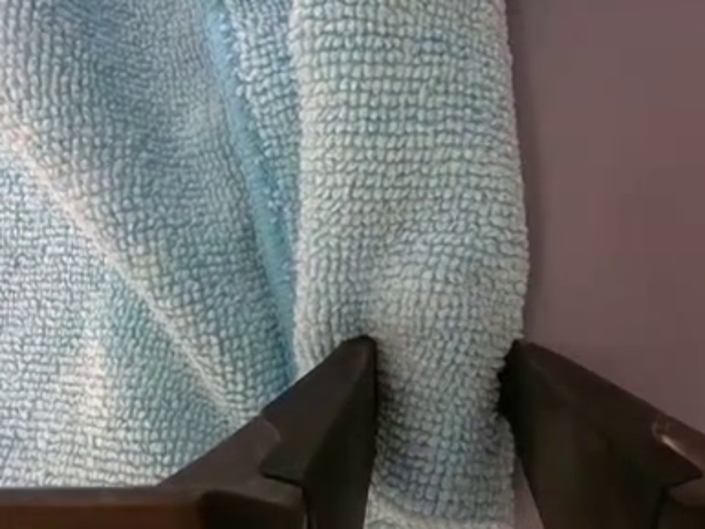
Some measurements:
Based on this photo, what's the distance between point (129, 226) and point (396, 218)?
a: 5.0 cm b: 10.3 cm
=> a
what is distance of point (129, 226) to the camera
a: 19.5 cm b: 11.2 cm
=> b
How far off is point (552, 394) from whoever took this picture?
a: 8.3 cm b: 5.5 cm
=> a
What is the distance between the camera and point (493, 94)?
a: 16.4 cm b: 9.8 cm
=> b
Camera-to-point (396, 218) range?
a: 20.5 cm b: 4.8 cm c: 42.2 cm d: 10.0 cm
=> d
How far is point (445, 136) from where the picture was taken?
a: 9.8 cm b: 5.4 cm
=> a
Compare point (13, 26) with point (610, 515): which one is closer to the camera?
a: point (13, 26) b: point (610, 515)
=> b
